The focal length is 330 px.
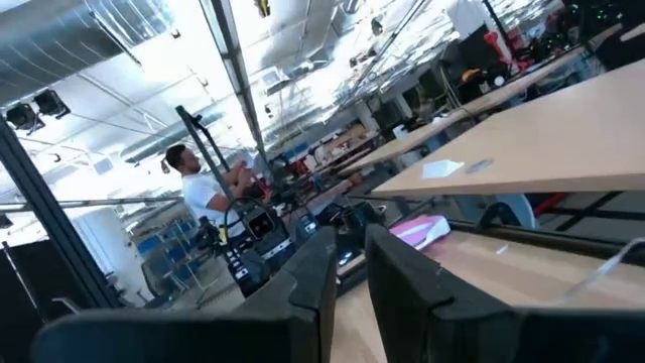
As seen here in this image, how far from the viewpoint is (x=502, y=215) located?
63.6 centimetres

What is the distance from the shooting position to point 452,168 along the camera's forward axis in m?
0.962

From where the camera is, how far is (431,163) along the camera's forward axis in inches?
47.40

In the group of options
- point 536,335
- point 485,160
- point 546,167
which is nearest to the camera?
point 536,335

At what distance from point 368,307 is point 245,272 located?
0.232 metres

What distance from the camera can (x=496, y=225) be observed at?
612mm

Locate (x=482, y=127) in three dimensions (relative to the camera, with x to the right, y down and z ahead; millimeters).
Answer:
(661, -220, 1331)

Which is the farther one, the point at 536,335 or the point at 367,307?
the point at 367,307

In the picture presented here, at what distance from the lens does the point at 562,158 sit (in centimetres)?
58.2

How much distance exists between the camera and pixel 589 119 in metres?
0.706

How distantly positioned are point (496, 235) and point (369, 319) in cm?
27.7

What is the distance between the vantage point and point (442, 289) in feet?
0.203

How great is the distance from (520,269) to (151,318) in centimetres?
54.2

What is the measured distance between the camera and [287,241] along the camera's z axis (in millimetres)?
604

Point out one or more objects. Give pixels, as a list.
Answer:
- person (207, 192)

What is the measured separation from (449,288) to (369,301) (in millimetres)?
589

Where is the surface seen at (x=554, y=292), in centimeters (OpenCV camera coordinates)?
(28.2, 13.5, 38.9)

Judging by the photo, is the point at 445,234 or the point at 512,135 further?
the point at 512,135
